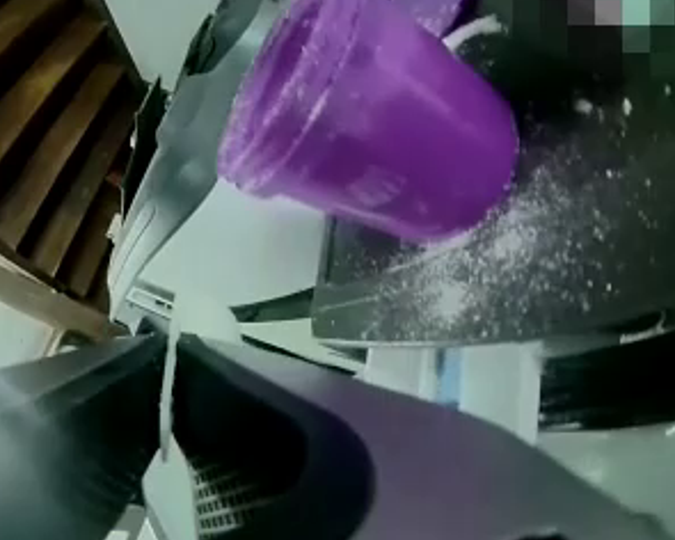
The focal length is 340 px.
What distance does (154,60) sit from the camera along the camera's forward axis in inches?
56.95

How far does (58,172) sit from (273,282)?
119.5cm

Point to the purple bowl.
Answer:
(364,117)

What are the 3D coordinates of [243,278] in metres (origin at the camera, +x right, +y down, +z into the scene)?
(-0.159, 0.018, 0.602)

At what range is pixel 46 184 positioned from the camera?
103.9 cm

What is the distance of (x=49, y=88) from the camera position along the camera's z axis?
2.960 feet

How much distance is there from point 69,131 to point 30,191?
0.362 metres

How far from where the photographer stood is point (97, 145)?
140.0cm

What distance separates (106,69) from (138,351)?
193.6 centimetres

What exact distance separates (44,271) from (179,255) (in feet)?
3.618

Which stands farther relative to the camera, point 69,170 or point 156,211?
point 69,170

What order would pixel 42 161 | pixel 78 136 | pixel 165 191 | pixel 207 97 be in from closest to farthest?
pixel 165 191 < pixel 207 97 < pixel 42 161 < pixel 78 136

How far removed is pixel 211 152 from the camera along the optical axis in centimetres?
51.4

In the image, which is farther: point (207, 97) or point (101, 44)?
point (101, 44)

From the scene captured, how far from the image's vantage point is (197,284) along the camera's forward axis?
0.607 m

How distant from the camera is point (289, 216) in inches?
22.35

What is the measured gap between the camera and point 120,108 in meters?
1.527

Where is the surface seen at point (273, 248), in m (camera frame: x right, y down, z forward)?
(-0.103, -0.034, 0.577)
